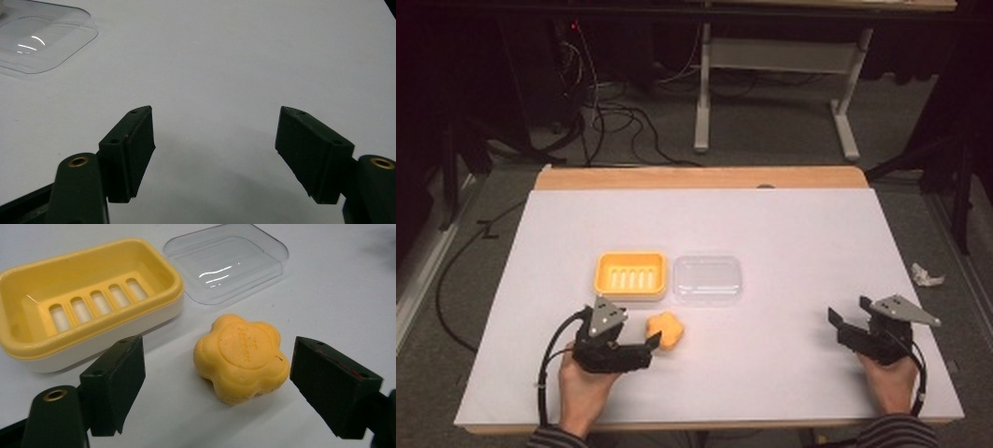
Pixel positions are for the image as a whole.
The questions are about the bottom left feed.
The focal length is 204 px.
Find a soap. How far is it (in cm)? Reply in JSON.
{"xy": [243, 357], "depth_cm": 12.8}
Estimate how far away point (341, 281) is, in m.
0.24
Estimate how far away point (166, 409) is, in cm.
14.0
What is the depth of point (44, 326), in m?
0.16
